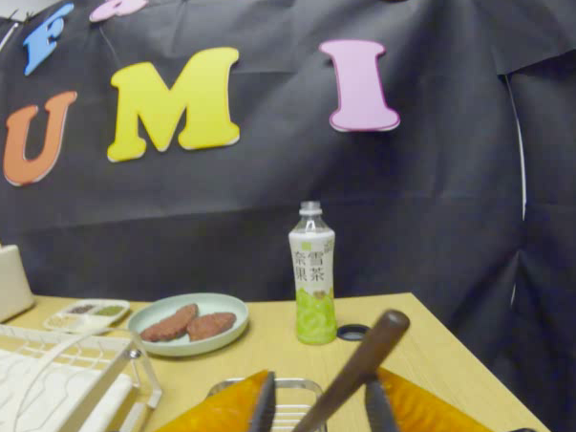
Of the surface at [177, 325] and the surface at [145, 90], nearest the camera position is the surface at [177, 325].
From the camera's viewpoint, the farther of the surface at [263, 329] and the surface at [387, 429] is the surface at [263, 329].
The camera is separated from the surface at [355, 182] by 669 mm.
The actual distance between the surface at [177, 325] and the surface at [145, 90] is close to 644 mm.
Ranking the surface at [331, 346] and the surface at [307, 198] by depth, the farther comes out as the surface at [307, 198].
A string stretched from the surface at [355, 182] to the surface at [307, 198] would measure 116 mm.
